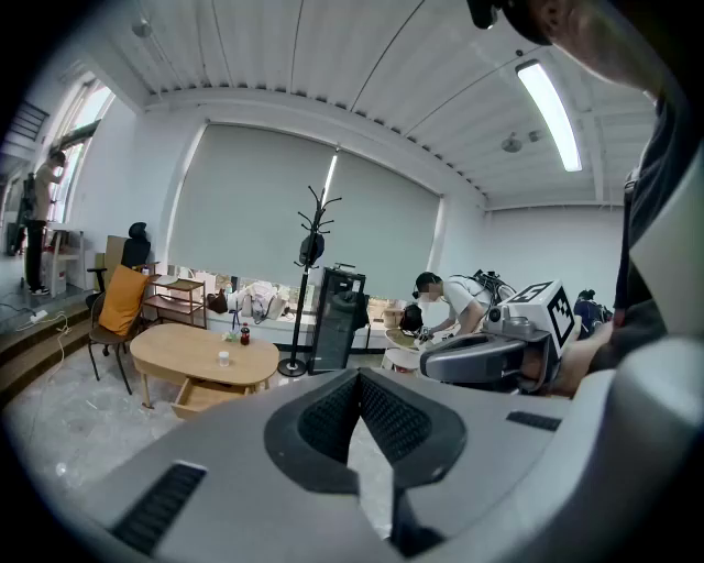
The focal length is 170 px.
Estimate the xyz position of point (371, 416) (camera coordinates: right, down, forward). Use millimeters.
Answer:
(9, 77, 80)

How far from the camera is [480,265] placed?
248.2 cm

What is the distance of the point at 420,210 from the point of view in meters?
2.256

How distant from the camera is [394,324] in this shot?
2.252 metres

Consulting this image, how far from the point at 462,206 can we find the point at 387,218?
137.2cm

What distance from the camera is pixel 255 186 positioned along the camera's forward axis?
1.566 m

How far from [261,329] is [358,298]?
44.17 inches

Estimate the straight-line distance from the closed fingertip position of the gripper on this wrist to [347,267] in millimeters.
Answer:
1435

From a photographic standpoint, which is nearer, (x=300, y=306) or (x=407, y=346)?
(x=300, y=306)

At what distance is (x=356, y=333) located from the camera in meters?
2.022

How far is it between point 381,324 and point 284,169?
2359mm

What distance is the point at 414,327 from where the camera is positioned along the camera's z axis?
218.7 cm

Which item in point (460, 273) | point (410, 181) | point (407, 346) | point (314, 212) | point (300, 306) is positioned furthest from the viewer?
point (460, 273)

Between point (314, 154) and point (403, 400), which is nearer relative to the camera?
point (403, 400)

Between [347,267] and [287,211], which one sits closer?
[347,267]

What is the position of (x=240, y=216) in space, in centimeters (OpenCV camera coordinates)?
(-128.6, -75.1, 157.2)

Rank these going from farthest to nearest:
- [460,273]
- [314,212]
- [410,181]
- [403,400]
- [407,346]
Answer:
[460,273], [410,181], [314,212], [407,346], [403,400]

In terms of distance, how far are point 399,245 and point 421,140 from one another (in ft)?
4.802

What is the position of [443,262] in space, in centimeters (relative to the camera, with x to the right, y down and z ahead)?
(131.8, -30.5, 227.9)

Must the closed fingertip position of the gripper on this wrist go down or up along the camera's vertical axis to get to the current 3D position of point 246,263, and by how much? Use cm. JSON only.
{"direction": "up", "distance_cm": 27.4}

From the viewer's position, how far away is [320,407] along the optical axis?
0.067 meters

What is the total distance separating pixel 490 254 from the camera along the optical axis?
2.347 metres

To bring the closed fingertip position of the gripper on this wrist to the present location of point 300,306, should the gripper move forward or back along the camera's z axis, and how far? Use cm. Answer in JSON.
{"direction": "forward", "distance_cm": 134.8}

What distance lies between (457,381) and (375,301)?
7.145 ft

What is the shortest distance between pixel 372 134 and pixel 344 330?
2.225m

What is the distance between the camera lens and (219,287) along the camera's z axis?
67.33 inches

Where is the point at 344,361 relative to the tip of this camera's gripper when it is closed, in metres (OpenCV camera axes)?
(-0.110, 0.739, 1.465)
